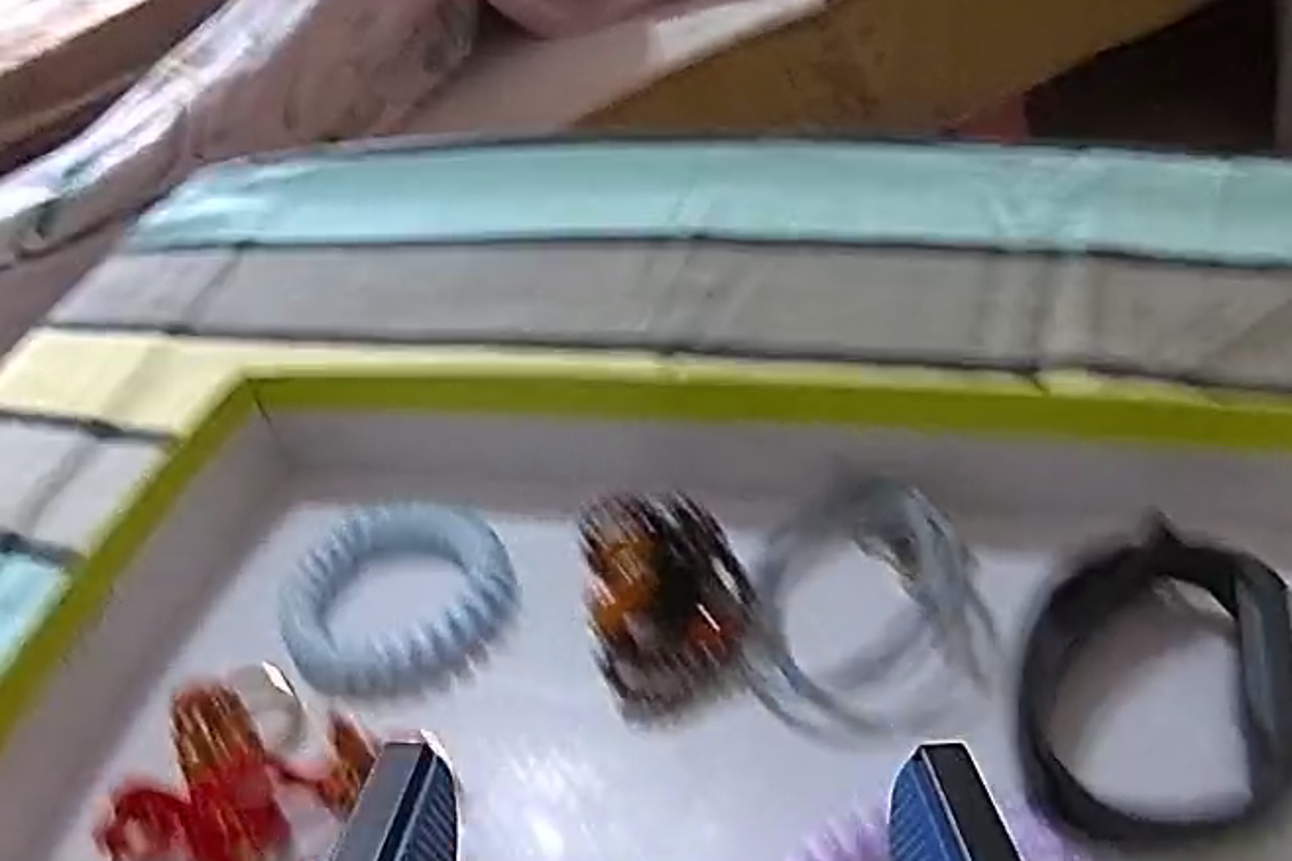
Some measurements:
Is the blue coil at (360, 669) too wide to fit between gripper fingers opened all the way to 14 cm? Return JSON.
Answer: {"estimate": false}
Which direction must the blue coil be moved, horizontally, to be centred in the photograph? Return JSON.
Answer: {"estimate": "right"}
